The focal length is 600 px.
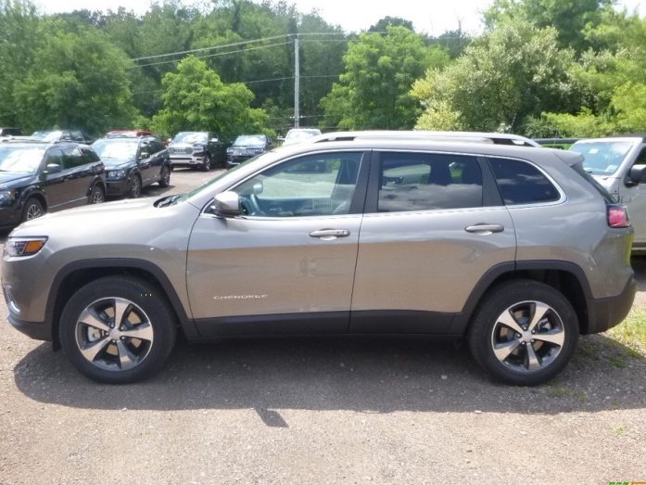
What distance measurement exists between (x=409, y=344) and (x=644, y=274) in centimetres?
505

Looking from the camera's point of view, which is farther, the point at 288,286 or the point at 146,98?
the point at 146,98

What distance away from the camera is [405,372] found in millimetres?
4753

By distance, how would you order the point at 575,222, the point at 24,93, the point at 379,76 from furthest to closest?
the point at 379,76, the point at 24,93, the point at 575,222

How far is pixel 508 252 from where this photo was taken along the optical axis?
14.4 feet

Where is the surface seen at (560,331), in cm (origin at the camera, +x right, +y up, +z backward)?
(178, -67, -447)

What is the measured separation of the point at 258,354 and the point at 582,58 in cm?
2047

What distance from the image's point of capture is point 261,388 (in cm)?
442

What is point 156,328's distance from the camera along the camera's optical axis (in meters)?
4.38

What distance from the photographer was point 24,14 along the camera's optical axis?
36533mm

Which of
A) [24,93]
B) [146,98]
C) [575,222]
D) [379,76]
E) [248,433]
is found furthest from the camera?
[146,98]

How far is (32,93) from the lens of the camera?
32.3 m

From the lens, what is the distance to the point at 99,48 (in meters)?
33.1

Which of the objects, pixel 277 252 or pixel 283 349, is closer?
pixel 277 252

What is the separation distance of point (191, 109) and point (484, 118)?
2455cm

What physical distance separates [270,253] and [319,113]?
66.9m

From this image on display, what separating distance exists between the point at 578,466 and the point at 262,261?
2.41 metres

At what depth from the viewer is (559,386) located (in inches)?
179

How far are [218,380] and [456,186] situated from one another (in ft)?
7.66

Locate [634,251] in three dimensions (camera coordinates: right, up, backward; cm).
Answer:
(425, -13, -816)

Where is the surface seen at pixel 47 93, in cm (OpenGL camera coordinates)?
(-1451, 787, -3173)

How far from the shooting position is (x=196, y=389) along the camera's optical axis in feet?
14.4

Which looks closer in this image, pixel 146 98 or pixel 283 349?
pixel 283 349
